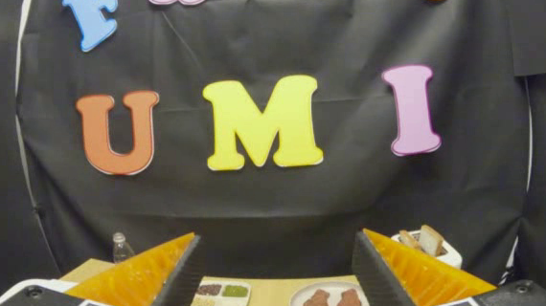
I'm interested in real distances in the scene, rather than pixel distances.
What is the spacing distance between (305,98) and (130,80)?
0.583 metres

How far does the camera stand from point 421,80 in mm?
902

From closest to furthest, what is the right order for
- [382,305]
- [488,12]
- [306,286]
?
1. [382,305]
2. [306,286]
3. [488,12]

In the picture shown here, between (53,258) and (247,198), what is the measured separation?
0.896 m

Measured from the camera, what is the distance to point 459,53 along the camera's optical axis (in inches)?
34.40

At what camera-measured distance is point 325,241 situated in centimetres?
95.2

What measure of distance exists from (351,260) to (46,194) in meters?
1.150

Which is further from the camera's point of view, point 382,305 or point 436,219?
point 436,219

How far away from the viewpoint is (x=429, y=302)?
8.3 cm

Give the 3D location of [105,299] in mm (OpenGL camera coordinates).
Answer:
(-57, -60, -84)

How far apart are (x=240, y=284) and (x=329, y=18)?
3.190 ft

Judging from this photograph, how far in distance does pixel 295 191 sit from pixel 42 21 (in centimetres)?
120.9

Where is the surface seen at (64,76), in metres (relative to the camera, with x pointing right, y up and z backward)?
(-0.765, 0.292, -0.908)

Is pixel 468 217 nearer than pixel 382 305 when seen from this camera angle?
No

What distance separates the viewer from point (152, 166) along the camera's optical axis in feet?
3.145

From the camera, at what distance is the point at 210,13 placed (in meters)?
0.920

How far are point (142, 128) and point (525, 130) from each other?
1348 millimetres

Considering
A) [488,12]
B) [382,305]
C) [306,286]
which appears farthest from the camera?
[488,12]

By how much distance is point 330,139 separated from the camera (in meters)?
0.945

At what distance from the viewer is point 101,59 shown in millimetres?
912

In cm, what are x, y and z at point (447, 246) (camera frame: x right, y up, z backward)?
(40.4, -26.2, -61.0)

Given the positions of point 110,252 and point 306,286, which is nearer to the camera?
point 306,286

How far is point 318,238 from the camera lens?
952 mm
